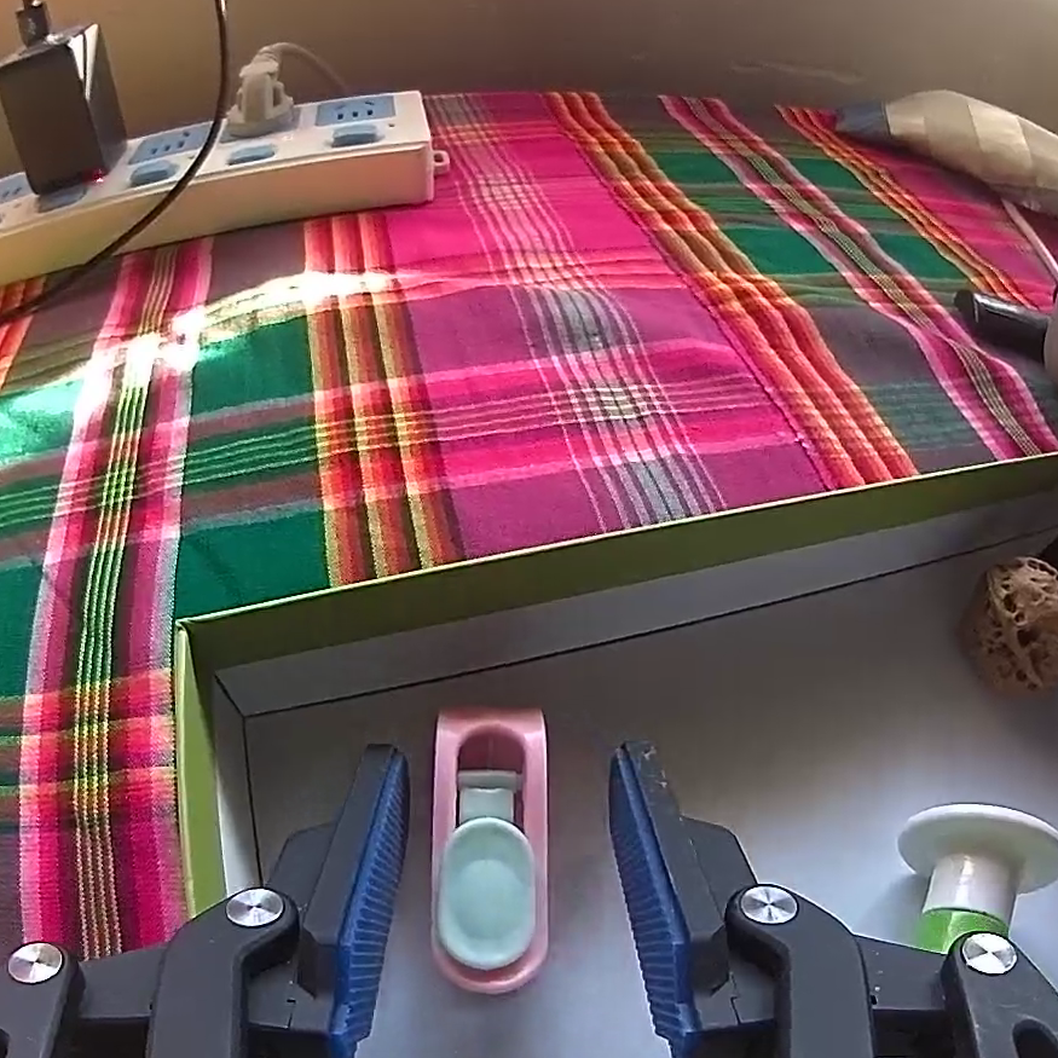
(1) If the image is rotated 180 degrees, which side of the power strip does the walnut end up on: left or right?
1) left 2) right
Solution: 1
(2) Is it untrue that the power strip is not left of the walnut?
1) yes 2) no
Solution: 1
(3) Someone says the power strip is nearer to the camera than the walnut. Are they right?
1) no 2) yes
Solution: 1
